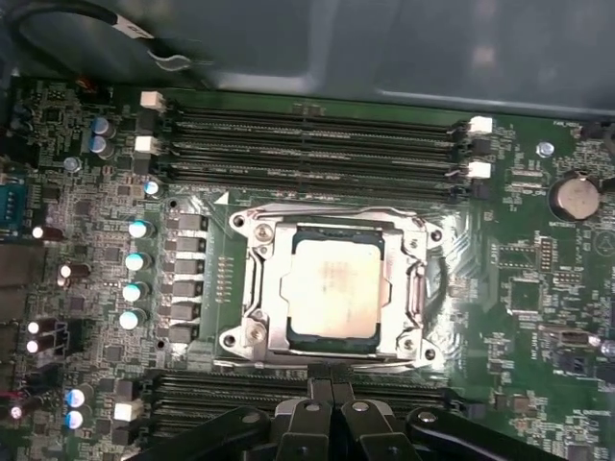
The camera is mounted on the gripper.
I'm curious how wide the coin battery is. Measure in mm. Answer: ~24 millimetres
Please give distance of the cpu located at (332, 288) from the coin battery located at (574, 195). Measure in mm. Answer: ~126 millimetres
